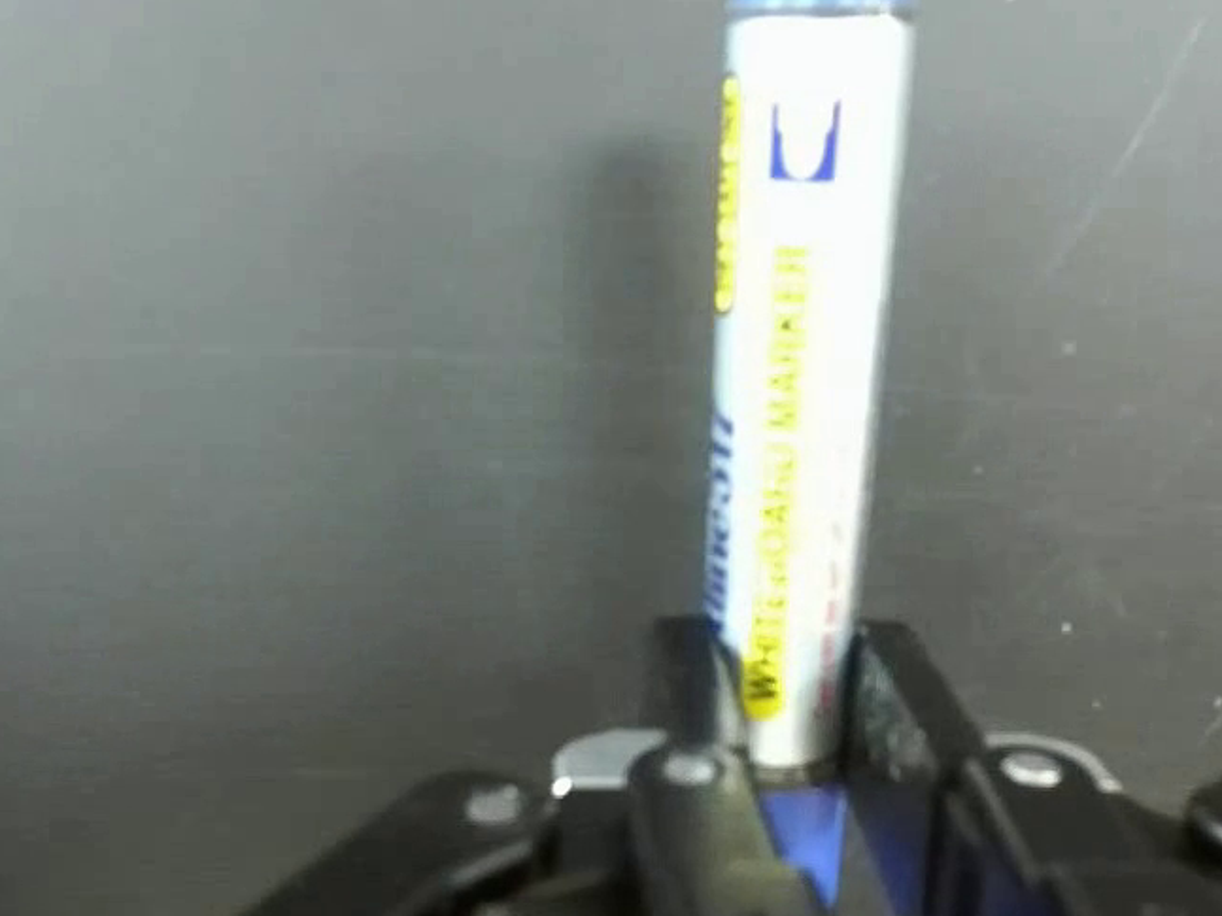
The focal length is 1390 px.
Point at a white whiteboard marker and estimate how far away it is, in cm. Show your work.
Location: (809, 348)
Endpoints: (714, 351), (880, 361)
Span in the image = sqrt((880 - 714)**2 + (361 - 351)**2) = 166 px
Physical span ~ 1.8 cm
Depth = focal length * physical span / span in the image = 1390 * 1.8 / 166 = 15.1 cm
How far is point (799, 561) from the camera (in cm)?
15.6
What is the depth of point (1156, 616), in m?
0.219
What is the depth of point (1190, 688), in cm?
22.4
